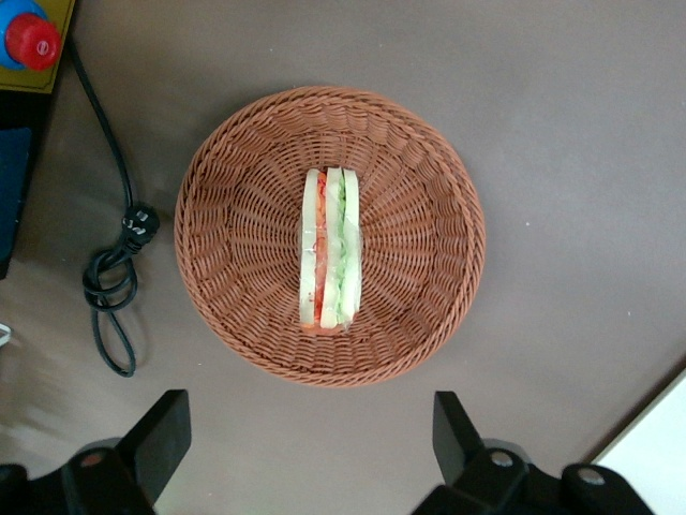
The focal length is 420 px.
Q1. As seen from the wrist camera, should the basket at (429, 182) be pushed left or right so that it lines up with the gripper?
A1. Left

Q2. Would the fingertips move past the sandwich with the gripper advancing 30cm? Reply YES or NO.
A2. YES

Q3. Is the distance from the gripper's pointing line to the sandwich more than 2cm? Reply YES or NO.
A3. YES

